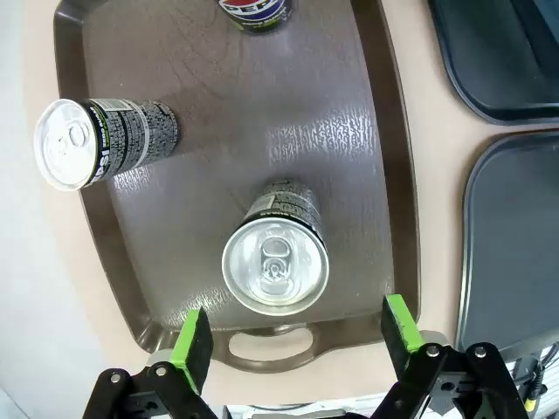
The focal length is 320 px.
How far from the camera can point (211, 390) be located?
0.347 m

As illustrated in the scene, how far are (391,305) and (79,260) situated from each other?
0.333 meters

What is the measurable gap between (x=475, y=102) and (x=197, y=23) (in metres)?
0.243

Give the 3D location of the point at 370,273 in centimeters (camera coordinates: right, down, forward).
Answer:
(8.2, 5.4, 27.3)

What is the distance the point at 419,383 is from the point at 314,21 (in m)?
0.246

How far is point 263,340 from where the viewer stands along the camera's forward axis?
30.2 cm

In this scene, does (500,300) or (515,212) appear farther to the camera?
(500,300)

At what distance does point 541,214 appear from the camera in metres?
0.240

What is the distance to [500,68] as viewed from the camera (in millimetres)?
208

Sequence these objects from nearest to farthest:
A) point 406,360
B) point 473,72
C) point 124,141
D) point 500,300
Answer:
point 406,360
point 124,141
point 473,72
point 500,300

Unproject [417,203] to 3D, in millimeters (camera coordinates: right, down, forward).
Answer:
(107, -8, 230)

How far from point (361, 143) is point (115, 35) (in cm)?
24.3

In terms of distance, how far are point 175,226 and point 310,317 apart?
0.153 meters

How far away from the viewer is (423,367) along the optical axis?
0.084 meters

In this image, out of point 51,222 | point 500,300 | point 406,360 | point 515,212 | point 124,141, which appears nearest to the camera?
point 406,360

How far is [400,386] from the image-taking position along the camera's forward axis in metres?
0.078

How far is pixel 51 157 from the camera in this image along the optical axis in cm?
14.5

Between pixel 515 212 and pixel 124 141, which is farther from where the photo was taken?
pixel 515 212

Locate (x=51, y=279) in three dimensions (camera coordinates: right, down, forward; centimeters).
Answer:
(-29.5, 8.5, 32.9)

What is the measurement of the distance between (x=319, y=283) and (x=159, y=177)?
7.27 inches

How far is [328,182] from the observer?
25.4cm

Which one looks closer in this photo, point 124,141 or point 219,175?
point 124,141

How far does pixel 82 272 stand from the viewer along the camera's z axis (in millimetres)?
314
